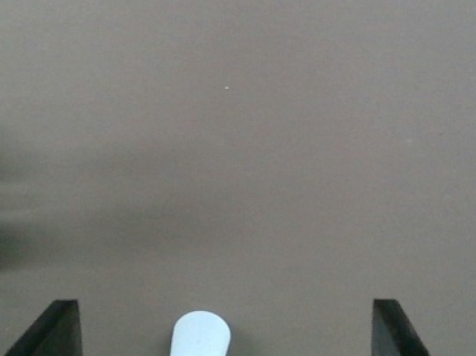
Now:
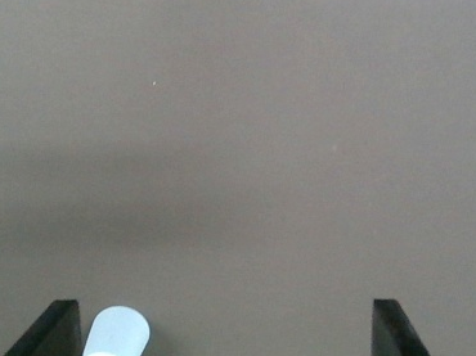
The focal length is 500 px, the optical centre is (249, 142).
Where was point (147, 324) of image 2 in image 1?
[227, 327]
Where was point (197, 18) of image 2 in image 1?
[267, 19]
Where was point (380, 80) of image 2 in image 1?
[454, 69]
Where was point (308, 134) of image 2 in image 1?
[383, 128]
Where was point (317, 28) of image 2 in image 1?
[388, 21]
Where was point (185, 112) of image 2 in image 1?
[259, 114]
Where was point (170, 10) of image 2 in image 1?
[240, 14]
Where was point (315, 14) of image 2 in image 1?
[386, 7]
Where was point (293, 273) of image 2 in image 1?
[373, 268]
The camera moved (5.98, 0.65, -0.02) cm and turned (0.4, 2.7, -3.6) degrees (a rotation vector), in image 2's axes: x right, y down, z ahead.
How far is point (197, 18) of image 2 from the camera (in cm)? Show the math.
In image 1: (267, 19)
Lens distortion: small
Without the rotation = (267, 19) rotated by (-0.4, -2.7, 3.6) degrees = (251, 23)
Shift in x = 251 - 197 = 54 px
Pixels from centre = 251 - 249 = 2 px
Depth = (focal length × move right - pixels from centre × move ahead) / shift = (500 × 5.98 - 2 × (-0.02)) / 54 = (2990 - (-0.04)) / 54 = 2990.04 / 54 = 55.4 cm
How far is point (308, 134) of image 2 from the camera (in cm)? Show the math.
In image 1: (383, 128)
Lens distortion: small
Without the rotation = (383, 128) rotated by (-0.4, -2.7, 3.6) degrees = (359, 139)
Shift in x = 359 - 308 = 51 px
Pixels from centre = 359 - 249 = 110 px
Depth = (focal length × move right - pixels from centre × move ahead) / shift = (500 × 5.98 - 110 × (-0.02)) / 51 = (2990 - (-2.2)) / 51 = 2992.2 / 51 = 58.7 cm
